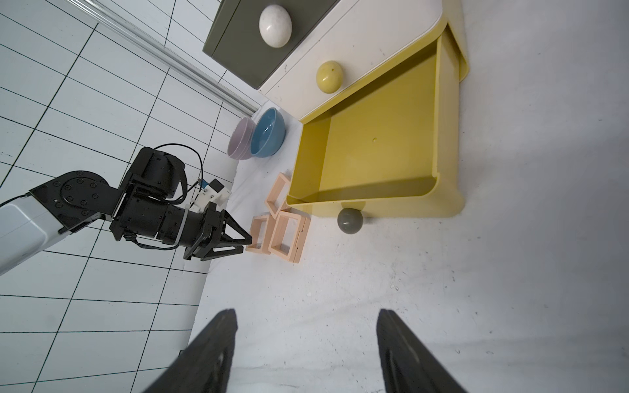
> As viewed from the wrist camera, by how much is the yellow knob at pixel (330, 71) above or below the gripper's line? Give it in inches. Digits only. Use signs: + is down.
-3.7
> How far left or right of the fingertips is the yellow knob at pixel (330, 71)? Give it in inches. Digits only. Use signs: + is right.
0.9
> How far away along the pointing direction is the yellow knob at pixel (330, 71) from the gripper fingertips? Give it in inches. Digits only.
7.5
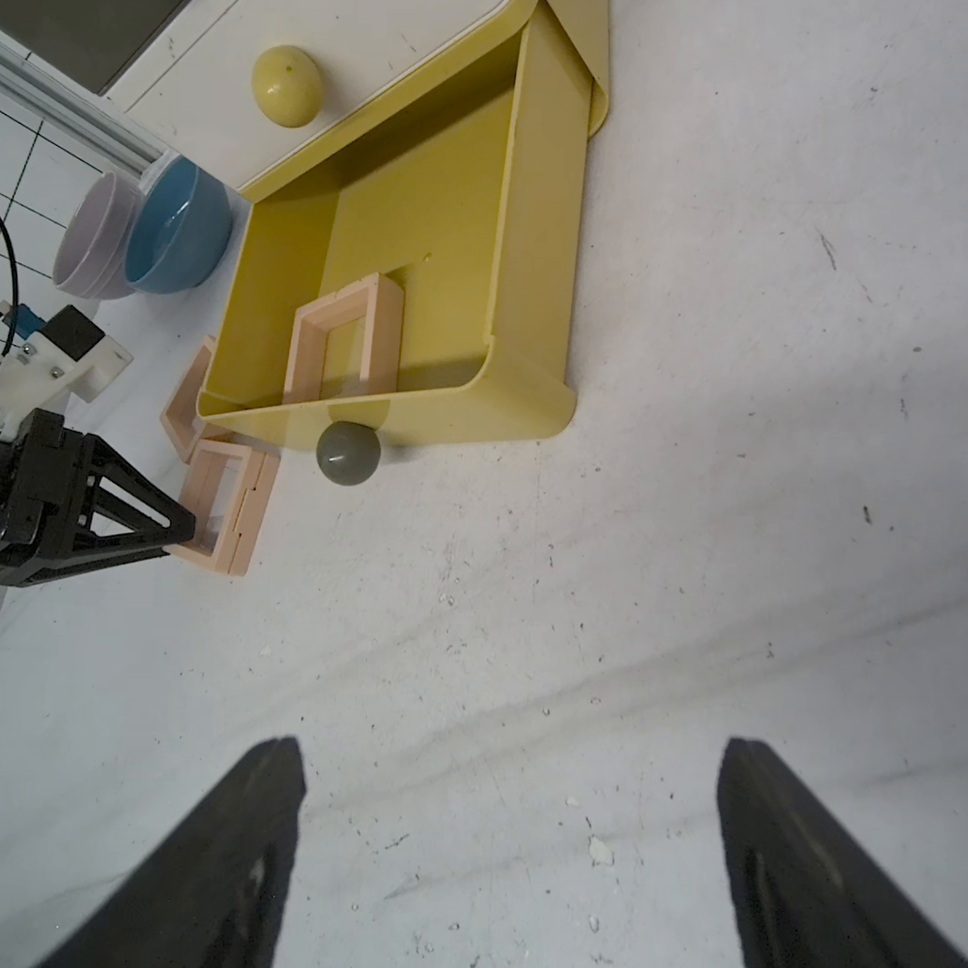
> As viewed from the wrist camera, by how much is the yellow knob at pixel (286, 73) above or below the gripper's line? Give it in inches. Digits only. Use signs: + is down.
-3.8
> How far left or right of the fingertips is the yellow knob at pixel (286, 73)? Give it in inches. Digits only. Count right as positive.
-3.6
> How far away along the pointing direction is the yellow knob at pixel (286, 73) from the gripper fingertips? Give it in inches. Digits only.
8.6
